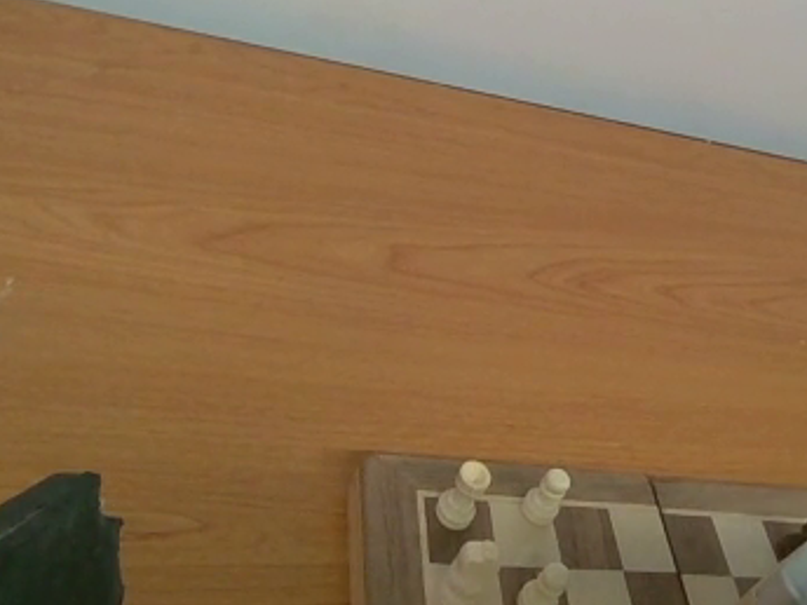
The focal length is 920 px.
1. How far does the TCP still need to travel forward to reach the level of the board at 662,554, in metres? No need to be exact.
0.24
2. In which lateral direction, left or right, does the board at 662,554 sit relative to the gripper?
right
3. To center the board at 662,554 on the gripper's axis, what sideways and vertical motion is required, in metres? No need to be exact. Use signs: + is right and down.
[0.07, 0.25]
